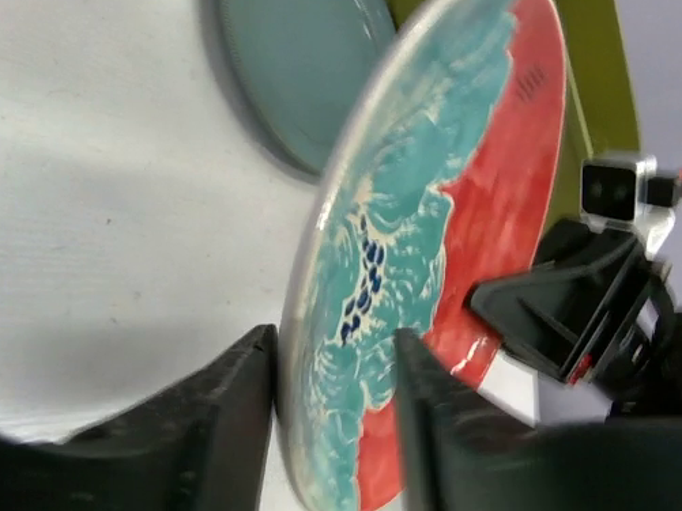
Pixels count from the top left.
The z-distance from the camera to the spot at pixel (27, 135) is 10.7 in.
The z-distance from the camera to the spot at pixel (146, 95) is 12.8 in.
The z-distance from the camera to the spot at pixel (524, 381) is 29.4 in.
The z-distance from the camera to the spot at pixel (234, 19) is 14.3 in.
